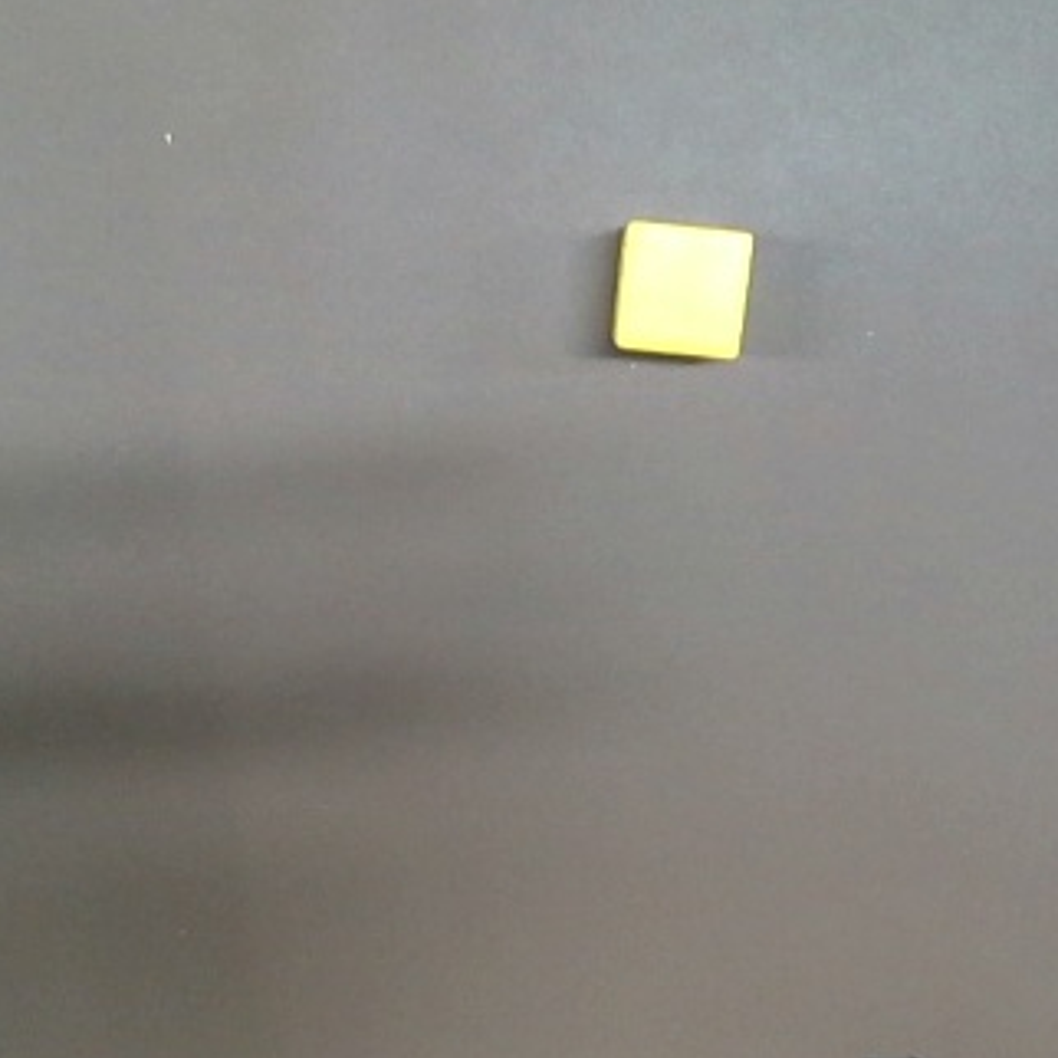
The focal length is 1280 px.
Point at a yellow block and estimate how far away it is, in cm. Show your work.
Pixel: (685, 271)
Edge pixels: (676, 356), (689, 225)
Span in pixels = sqrt((689 - 676)^2 + (356 - 225)^2) = 132 px
Actual span ≈ 5.2 cm
Depth = focal length * actual span / span in pixels = 1280 * 5.2 / 132 = 50.4 cm
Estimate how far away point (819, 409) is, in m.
0.565
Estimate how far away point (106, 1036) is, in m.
0.655
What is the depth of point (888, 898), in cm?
62.9
